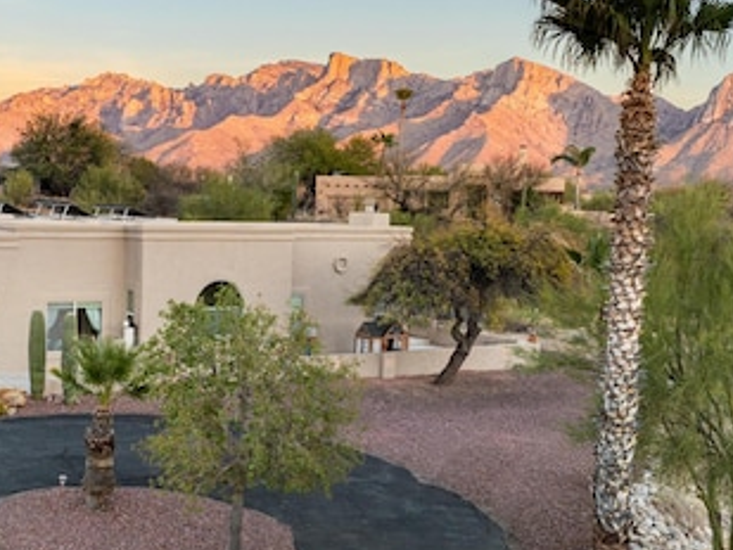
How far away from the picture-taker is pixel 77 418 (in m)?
19.5

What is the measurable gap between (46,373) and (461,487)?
10.3 m

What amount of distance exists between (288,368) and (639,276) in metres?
4.11

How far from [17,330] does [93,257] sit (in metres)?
2.98

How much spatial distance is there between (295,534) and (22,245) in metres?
13.7

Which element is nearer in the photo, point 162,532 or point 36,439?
point 162,532

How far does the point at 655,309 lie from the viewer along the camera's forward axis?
13.1 meters

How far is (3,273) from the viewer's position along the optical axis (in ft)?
75.6

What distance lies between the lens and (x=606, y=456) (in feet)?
35.7

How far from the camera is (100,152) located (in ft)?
249

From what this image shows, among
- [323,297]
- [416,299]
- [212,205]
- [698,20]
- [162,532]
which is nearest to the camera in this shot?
[698,20]

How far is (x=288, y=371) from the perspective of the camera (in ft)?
37.9

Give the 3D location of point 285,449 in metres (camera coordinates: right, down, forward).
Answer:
(-0.97, 2.09, 11.11)

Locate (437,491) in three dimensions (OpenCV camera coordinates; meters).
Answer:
(1.21, 3.82, 16.62)

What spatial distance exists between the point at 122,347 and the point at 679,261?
27.1 ft

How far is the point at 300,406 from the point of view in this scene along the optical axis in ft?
37.3

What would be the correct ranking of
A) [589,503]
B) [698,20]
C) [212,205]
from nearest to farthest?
1. [698,20]
2. [589,503]
3. [212,205]

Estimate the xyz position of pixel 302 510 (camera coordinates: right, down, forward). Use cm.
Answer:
(-103, 376, 1473)

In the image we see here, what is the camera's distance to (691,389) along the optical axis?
493 inches

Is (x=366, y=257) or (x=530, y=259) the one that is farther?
(x=366, y=257)

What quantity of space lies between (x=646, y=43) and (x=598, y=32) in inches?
19.9

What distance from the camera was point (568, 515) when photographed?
15891mm

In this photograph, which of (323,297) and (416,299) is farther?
(323,297)
